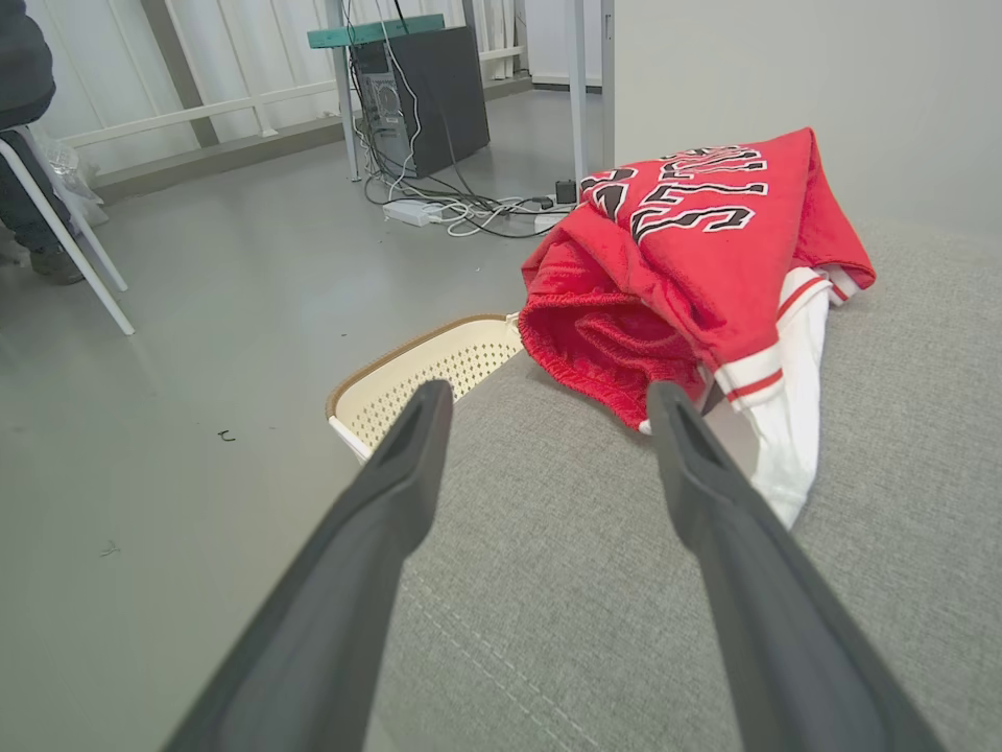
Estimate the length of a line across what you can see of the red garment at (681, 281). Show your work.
True size ≈ 20.9 cm
Edges: (520, 328), (854, 232)
Size in the image = √((854 − 520)² + (328 − 232)²) = 348 px
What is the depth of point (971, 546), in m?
0.190
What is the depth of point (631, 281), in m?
0.238
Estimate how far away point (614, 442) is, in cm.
25.2
